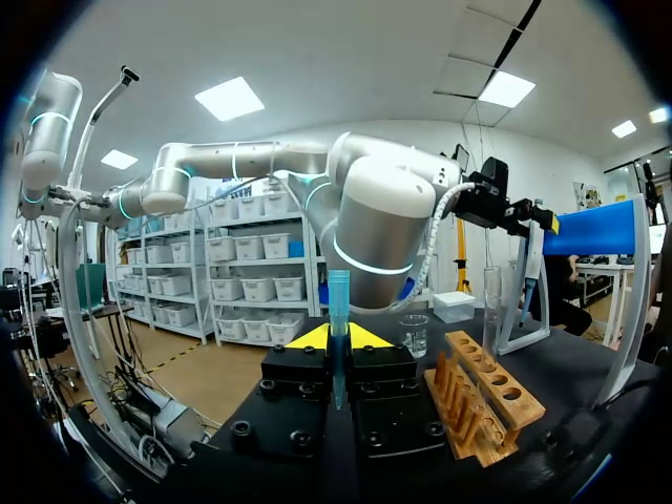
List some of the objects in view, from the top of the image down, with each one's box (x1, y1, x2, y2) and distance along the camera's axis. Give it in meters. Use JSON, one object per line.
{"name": "white storage bin", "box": [264, 192, 298, 215], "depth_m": 2.117}
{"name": "white storage bin", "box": [237, 196, 265, 219], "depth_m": 2.125}
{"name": "white storage bin", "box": [211, 198, 238, 222], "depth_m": 2.113}
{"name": "white storage bin", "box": [262, 233, 290, 258], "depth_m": 2.066}
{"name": "white storage bin", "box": [233, 236, 264, 260], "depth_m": 2.073}
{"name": "white storage bin", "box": [206, 236, 236, 261], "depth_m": 2.000}
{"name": "white storage bin", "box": [171, 242, 205, 264], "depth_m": 2.114}
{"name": "white storage bin", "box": [146, 246, 173, 264], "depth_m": 2.212}
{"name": "glass beaker", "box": [481, 266, 502, 372], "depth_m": 0.186}
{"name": "white storage bin", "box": [162, 275, 191, 296], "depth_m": 2.303}
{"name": "white storage bin", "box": [274, 276, 306, 301], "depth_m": 2.065}
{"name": "white storage bin", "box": [240, 278, 275, 302], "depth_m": 2.040}
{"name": "white storage bin", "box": [211, 278, 244, 301], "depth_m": 2.042}
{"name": "white storage bin", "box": [433, 291, 476, 323], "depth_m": 0.567}
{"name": "white storage bin", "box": [164, 304, 196, 327], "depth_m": 2.242}
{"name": "white storage bin", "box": [217, 312, 247, 341], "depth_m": 2.031}
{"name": "white storage bin", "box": [243, 312, 272, 342], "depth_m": 1.989}
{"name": "white storage bin", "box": [267, 313, 303, 344], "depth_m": 1.932}
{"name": "glass beaker", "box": [399, 315, 428, 359], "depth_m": 0.398}

